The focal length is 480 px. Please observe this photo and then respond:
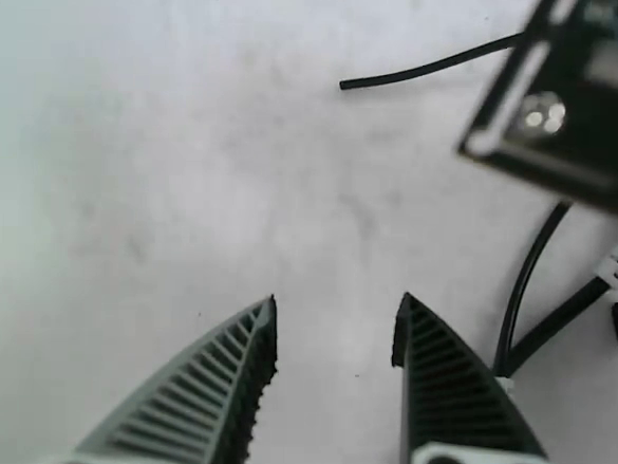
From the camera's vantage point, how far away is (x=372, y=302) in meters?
0.161

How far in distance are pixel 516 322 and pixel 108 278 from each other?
144mm

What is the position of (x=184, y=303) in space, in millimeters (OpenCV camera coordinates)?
(-45, 26, 173)

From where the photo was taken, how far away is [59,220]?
0.188 m

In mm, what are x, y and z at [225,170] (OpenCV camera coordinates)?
(-31, -23, 177)

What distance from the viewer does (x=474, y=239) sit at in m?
0.157

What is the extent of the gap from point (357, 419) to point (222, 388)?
0.076 metres

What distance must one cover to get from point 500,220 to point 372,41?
78 millimetres

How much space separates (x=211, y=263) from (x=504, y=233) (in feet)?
0.331

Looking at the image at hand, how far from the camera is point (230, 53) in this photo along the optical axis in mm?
184

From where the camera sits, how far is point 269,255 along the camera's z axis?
170mm

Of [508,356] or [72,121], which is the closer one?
[508,356]

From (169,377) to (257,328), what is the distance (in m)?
0.024

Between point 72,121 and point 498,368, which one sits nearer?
point 498,368

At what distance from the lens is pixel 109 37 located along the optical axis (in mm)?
195

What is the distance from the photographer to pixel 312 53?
0.582 ft

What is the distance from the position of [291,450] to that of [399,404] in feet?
0.128

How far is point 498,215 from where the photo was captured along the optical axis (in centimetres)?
15.7

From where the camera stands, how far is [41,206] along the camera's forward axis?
7.48 inches

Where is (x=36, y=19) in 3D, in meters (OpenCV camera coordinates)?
(-0.117, -0.091, 0.203)
